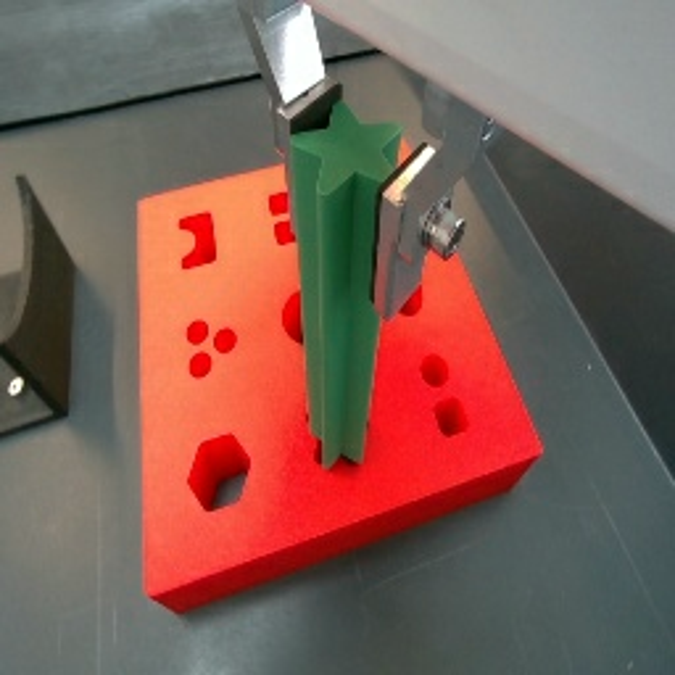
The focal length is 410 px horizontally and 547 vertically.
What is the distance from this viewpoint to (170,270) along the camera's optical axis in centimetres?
29.7

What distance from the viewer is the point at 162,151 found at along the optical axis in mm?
429

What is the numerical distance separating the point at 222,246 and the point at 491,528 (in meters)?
0.239

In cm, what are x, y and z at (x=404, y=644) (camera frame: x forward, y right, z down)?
(24.2, 4.4, 13.7)

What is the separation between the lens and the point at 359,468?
0.236m

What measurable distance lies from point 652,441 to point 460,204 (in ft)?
0.700

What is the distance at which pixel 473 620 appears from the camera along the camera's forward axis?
9.75 inches

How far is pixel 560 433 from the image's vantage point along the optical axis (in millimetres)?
298

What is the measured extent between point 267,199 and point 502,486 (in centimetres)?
23.2

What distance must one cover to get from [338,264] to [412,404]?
0.136 metres

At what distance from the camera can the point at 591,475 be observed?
0.285 metres

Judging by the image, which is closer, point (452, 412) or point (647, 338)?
point (452, 412)

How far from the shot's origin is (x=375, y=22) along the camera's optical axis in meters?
0.082

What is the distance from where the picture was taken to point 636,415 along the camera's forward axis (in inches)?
11.94

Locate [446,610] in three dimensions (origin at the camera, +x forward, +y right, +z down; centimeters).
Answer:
(25.0, 7.2, 12.6)

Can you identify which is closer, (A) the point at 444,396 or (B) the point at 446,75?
(B) the point at 446,75

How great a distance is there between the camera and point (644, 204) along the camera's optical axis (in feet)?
0.212

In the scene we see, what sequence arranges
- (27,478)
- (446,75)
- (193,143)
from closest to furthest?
(446,75) → (27,478) → (193,143)

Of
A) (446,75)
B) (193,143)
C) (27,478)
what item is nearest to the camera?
(446,75)

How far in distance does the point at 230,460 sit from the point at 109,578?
9.3cm

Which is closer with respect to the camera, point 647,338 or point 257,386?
point 257,386

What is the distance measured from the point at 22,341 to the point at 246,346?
14.4 cm

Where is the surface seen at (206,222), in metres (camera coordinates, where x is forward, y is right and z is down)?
(0.328, -0.098, -0.069)
